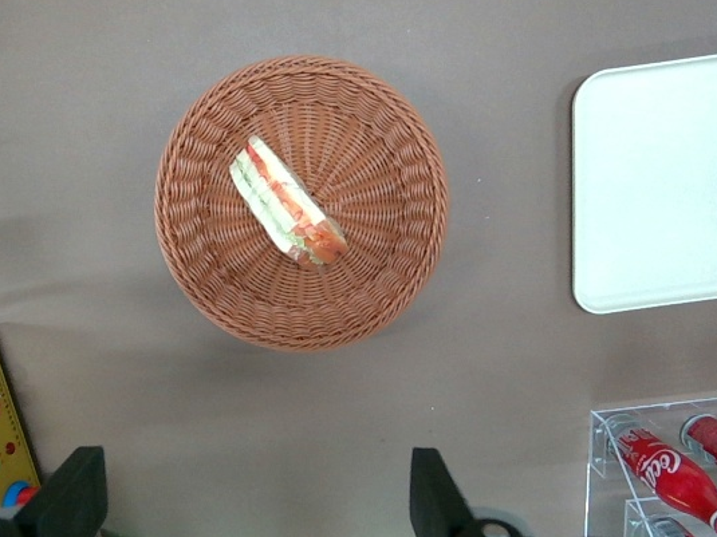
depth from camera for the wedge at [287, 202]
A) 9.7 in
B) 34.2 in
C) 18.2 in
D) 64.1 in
C

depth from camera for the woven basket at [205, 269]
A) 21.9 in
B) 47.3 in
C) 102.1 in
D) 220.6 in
A

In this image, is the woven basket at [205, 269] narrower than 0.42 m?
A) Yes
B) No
A

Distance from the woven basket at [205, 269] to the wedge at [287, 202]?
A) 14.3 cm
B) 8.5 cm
A

